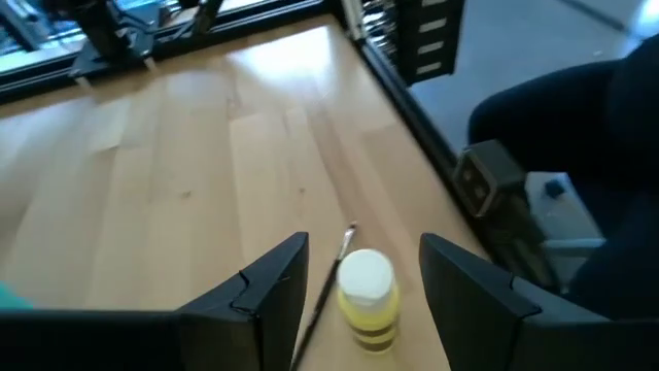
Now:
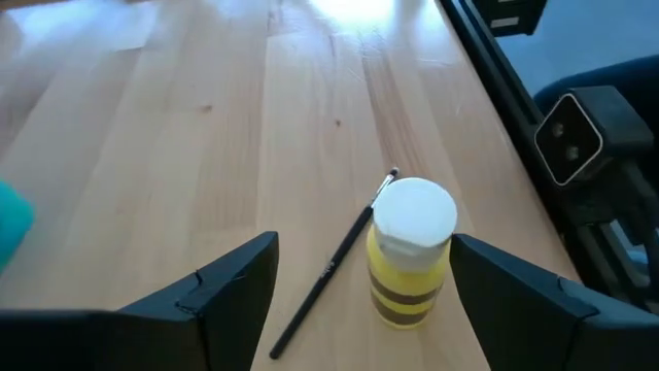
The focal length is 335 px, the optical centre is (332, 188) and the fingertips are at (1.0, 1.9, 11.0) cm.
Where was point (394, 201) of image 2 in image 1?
[349, 268]
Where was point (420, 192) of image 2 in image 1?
[365, 258]
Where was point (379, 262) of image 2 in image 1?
[349, 311]
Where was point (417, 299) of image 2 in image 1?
[383, 331]
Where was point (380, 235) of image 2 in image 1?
[345, 294]
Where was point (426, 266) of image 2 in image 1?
[383, 308]
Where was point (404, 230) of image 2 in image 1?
[360, 289]
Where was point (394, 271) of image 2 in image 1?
[362, 316]
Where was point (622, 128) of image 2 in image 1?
[504, 172]
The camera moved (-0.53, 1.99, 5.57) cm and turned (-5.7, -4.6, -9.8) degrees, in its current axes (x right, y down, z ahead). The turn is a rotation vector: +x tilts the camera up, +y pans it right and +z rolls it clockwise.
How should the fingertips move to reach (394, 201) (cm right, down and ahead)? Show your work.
In image 1: (349, 268)
Lens distortion: small
Corrected for the turn = (349, 268) rotated by (5.7, 4.6, 9.8) degrees = (365, 238)
Shift in y = 238 - 201 = 37 px
Pixels from centre = 238 - 188 = 50 px
Depth = (focal length × move down - pixels from centre × move ahead) / shift = (335 × 1.99 - 50 × 5.57) / 37 = (666.65 - 278.5) / 37 = 388.15 / 37 = 10.5 cm
Right of the camera = (x - centre x) × depth / focal length = (394 - 332) × 10.5 / 335 = 1.9 cm
Down from the camera = (y - centre y) × depth / focal length = (201 - 188) × 10.5 / 335 = 0.4 cm
From the fingertips = (right, down, depth) - fingertips = (1.9, 0.4, 10.5) - (1.0, 1.9, 11.0) = (0.9, -1.5, -0.5) cm
Between the fingers? maybe
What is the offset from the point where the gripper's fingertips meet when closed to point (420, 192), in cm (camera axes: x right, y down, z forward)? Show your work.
In image 1: (365, 258)
Lens distortion: small
Corrected for the turn = (365, 258) rotated by (5.7, 4.6, 9.8) degrees = (382, 231)
Shift in y = 231 - 192 = 39 px
Pixels from centre = 231 - 188 = 43 px
Depth = (focal length × move down - pixels from centre × move ahead) / shift = (335 × 1.99 - 43 × 5.57) / 39 = (666.65 - 239.51) / 39 = 427.14 / 39 = 11.0 cm
Right of the camera = (x - centre x) × depth / focal length = (420 - 332) × 11.0 / 335 = 2.9 cm
Down from the camera = (y - centre y) × depth / focal length = (192 - 188) × 11.0 / 335 = 0.1 cm
From the fingertips = (right, down, depth) - fingertips = (2.9, 0.1, 11.0) - (1.0, 1.9, 11.0) = (1.9, -1.8, 0.0) cm
Between the fingers? maybe
